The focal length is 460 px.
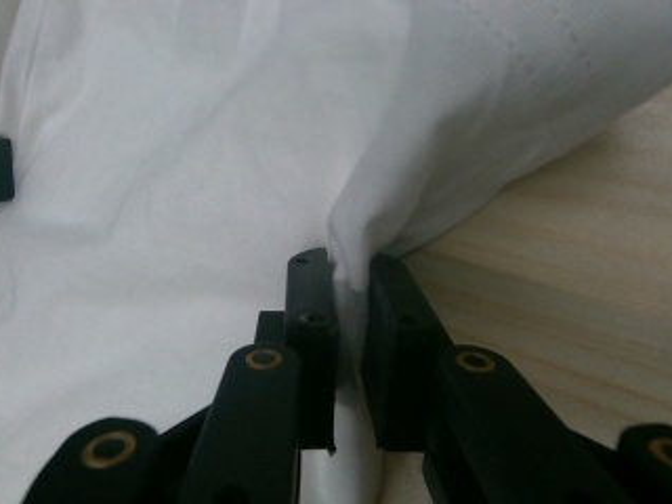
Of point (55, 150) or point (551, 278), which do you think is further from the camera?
point (55, 150)

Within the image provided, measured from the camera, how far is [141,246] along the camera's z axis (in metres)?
0.120

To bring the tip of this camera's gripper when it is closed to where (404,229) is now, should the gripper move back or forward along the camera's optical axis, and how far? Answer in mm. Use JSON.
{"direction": "back", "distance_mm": 21}

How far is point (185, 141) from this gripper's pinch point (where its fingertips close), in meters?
0.055

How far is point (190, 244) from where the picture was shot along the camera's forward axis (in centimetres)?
11.2

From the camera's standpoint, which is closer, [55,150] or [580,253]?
[580,253]

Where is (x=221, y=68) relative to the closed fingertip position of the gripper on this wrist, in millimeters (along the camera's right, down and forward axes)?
(-29, -58, 7)

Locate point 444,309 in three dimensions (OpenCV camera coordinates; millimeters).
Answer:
(24, 13, 105)

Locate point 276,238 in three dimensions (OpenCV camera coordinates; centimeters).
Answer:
(-1.3, -0.3, 10.0)

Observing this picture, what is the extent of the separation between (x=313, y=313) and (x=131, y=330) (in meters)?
0.070

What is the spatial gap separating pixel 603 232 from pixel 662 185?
0.013m

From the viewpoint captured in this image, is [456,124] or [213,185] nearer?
[456,124]

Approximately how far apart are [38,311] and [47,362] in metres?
0.018

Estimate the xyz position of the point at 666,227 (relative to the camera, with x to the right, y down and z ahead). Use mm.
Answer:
(61, -4, 90)

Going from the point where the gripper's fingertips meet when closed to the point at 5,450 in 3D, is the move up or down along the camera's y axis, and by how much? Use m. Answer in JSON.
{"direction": "down", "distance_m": 0.052}

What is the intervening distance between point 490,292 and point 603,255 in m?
0.022

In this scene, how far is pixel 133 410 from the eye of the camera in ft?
0.379

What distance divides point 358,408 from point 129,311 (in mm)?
71

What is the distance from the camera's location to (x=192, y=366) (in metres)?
0.109

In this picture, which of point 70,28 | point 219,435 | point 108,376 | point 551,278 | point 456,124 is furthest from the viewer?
point 70,28

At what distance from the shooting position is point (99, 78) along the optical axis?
14.7 cm

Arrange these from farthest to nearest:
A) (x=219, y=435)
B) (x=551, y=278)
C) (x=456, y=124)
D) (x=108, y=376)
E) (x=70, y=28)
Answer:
(x=70, y=28)
(x=108, y=376)
(x=551, y=278)
(x=456, y=124)
(x=219, y=435)

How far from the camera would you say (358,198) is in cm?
8.6

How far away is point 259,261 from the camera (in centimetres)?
10.2

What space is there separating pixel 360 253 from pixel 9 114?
151mm

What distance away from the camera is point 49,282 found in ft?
0.456

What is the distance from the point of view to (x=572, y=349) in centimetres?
9.4
